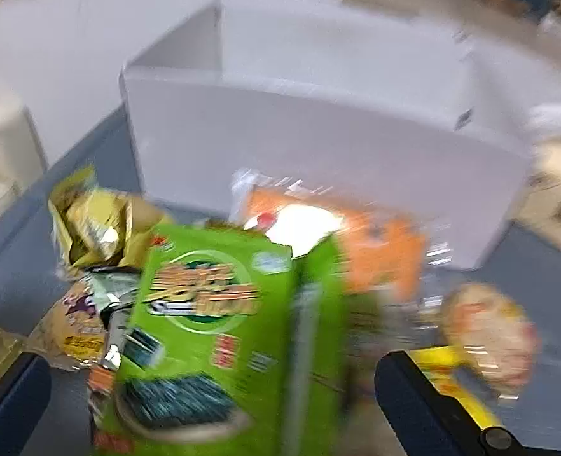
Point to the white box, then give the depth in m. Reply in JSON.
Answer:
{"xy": [318, 142], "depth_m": 0.243}

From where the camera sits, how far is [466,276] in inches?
11.39

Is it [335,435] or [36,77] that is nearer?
[335,435]

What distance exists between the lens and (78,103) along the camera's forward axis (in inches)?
24.72

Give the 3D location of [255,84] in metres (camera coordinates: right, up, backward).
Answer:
(-0.013, 0.086, -0.224)

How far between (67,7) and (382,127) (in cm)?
55.1

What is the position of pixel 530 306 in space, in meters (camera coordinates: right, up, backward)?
(0.213, -0.061, -0.274)

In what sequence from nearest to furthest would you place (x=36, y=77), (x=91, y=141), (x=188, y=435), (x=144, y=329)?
(x=188, y=435)
(x=144, y=329)
(x=91, y=141)
(x=36, y=77)

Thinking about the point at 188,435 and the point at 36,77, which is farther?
the point at 36,77

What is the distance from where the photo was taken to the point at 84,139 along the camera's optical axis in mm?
373

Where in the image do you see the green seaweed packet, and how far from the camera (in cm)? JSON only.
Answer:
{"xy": [223, 364], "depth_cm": 15.4}

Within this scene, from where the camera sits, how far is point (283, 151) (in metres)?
0.254

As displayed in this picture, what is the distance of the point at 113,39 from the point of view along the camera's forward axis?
0.511m

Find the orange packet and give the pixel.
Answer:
[350, 243]

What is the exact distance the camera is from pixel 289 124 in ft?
0.780

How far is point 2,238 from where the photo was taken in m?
0.271

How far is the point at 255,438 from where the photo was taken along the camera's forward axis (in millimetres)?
136

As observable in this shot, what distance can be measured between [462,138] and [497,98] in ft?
0.399

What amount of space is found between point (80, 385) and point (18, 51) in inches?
26.79

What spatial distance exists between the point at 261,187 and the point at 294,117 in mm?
60
